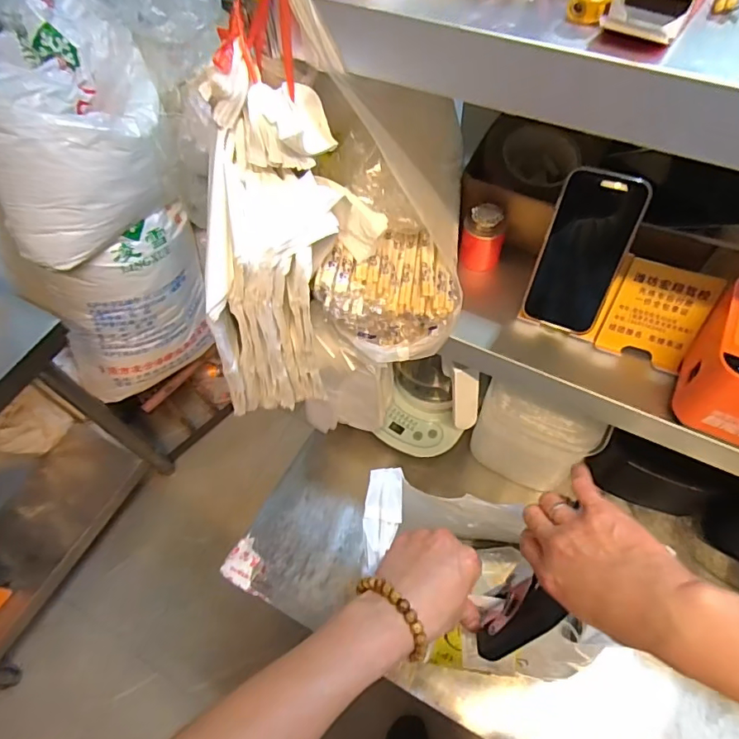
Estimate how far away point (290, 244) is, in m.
0.415
